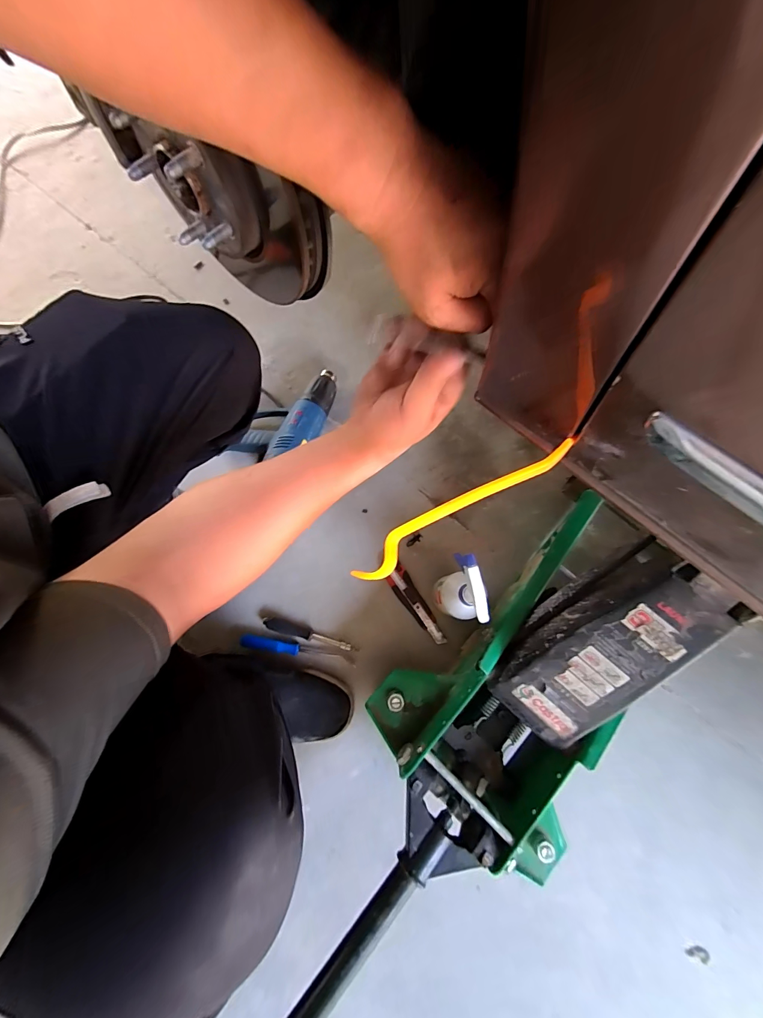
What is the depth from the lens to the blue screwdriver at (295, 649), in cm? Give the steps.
Edge pixels: (239, 640), (350, 658)
Physical span across the line of sight ≈ 19.6 cm
Apparent span = √((350 - 239)² + (658 - 640)²) = 112 px
Focal length ≈ 360 px
Distance = focal length · physical span / apparent span = 360 · 19.6 / 112 = 63.0 cm
